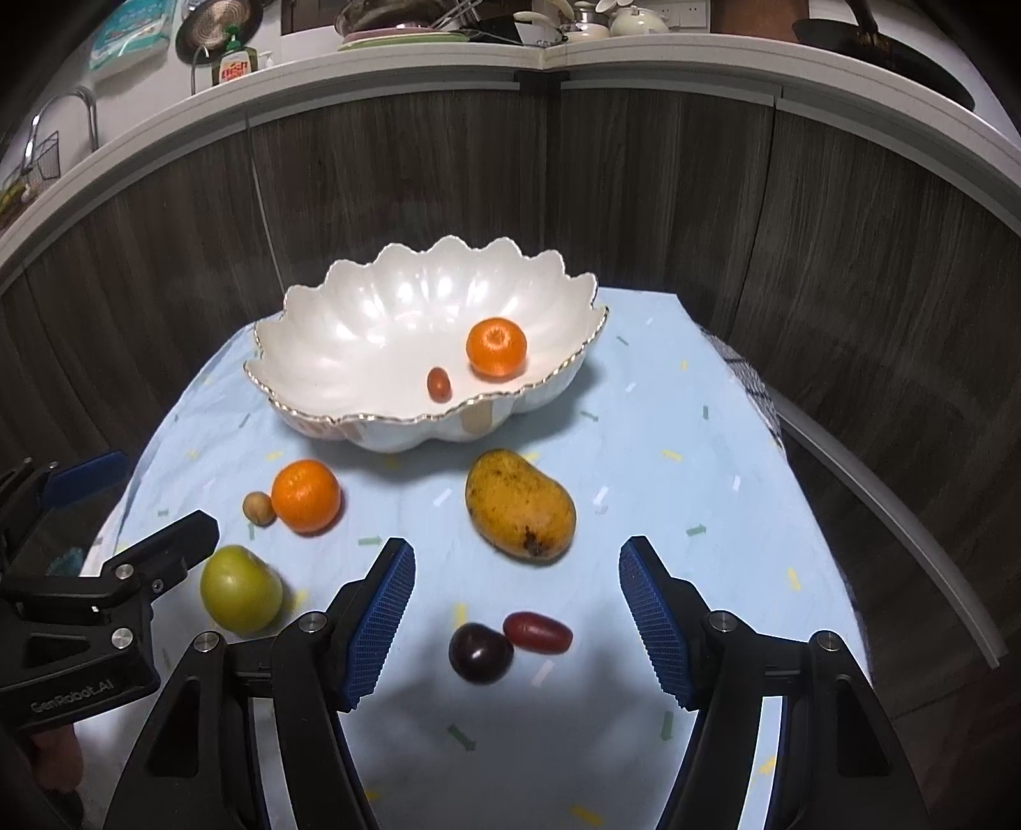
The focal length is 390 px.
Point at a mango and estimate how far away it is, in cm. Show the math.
Position in the image: (521, 504)
Endpoints: (492, 545), (544, 474)
Size in pixels = √((544 - 492)² + (545 - 474)²) = 88 px
Physical size ≈ 4.6 cm
Distance = focal length · physical size / size in pixels = 390 · 4.6 / 88 = 20.4 cm
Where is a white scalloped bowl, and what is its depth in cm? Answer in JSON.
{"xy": [306, 415], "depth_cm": 20.0}
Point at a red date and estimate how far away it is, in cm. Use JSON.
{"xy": [538, 631], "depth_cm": 16.3}
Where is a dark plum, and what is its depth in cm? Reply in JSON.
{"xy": [479, 652], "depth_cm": 15.1}
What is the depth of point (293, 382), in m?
0.27
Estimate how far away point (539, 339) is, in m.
0.33
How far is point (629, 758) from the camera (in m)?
0.13
